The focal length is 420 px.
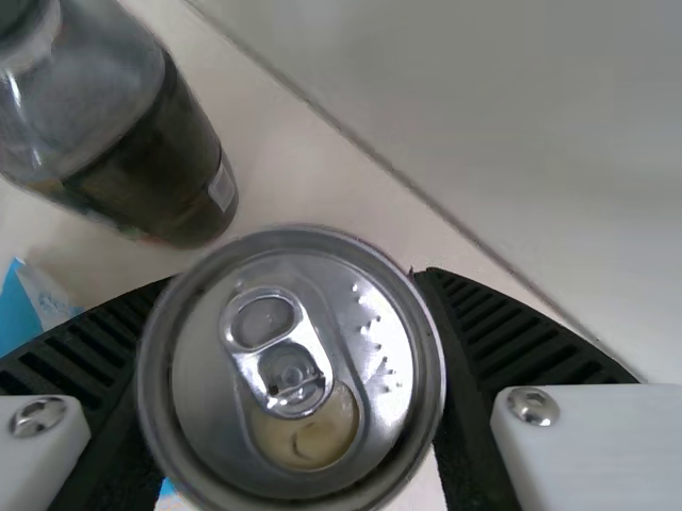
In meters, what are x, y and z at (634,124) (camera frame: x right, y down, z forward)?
(0.173, -0.078, 0.245)

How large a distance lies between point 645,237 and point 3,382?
279 mm

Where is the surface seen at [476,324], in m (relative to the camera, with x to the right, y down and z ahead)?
(0.030, 0.015, 0.092)

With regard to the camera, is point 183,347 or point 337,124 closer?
point 183,347

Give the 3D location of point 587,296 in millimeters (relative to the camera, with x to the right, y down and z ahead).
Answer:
(133, 22, 224)

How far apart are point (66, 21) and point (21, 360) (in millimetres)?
88

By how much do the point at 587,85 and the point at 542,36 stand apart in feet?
0.14

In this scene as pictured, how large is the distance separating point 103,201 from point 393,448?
12.4 centimetres

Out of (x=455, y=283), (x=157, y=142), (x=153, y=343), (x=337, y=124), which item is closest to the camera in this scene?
(x=153, y=343)

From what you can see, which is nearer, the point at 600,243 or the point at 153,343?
the point at 153,343

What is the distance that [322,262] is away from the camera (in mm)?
86

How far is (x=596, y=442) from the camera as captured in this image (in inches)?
2.28

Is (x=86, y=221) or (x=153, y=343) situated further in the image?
(x=86, y=221)

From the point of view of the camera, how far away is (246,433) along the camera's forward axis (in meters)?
0.07

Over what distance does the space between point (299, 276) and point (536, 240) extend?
0.618 feet

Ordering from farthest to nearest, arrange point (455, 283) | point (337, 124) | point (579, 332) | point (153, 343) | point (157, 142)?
point (337, 124)
point (579, 332)
point (157, 142)
point (455, 283)
point (153, 343)

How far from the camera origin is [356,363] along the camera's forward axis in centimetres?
8.0

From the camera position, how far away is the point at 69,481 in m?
0.06

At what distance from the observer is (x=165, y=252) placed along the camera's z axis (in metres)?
0.24

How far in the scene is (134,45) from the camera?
0.12m

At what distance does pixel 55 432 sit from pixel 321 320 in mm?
45

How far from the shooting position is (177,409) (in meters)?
0.08

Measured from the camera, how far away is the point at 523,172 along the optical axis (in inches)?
9.45
